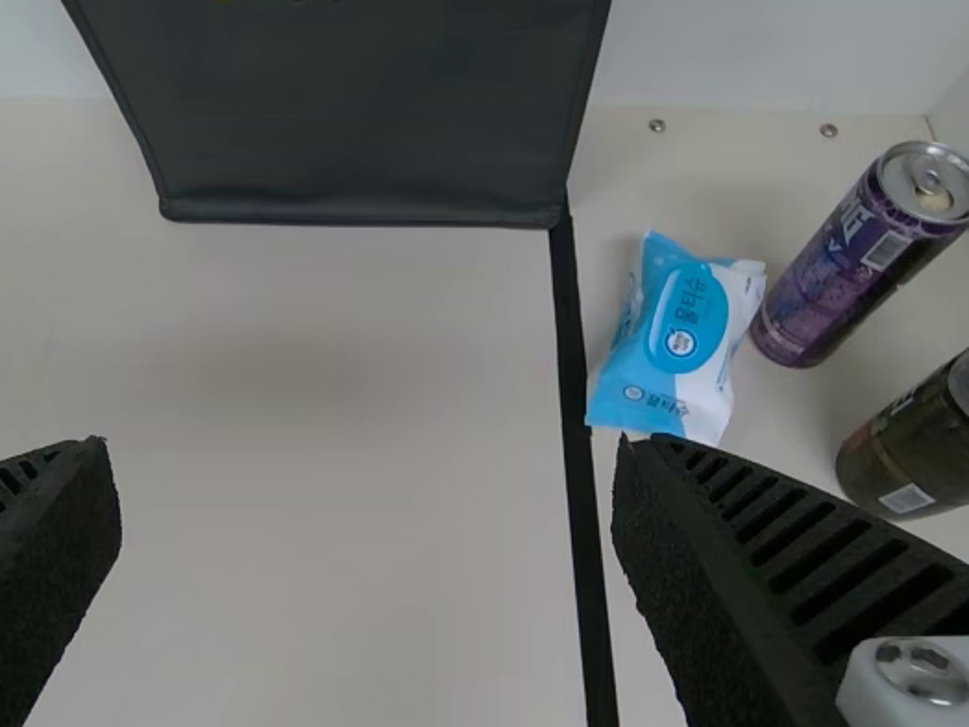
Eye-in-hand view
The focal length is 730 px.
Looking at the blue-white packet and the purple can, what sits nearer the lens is the purple can.
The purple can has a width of 5.3 cm.
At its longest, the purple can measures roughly 15.8 cm.
